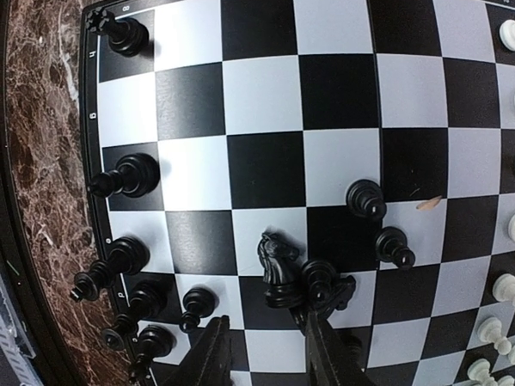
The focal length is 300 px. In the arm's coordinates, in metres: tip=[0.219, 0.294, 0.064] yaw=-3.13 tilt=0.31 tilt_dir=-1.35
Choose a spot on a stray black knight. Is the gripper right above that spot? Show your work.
Stray black knight: pixel (277, 270)
Going straight down, the gripper lands at: (272, 298)
Gap right in the picture ≈ 0.002 m
Gap up in the picture ≈ 0.012 m
Picture right, in the arm's axes = (cos(yaw), sin(yaw)) = (cos(-3.13), sin(-3.13)) = (-1.000, -0.012)
Picture up, in the arm's axes = (-sin(yaw), cos(yaw)) = (0.012, -1.000)
Move = gap right · picture right + gap up · picture up = 0.002 · (-1.000, -0.012) + 0.012 · (0.012, -1.000) = (-0.002, -0.012) m
New position = tip + move = (0.219, 0.294) + (-0.002, -0.012) = (0.217, 0.282) m
Distance to move = √((-0.002)² + (-0.012)²) = 0.012 m
Lined up (within 0.02 m)? 0.012 < 0.02, so yes
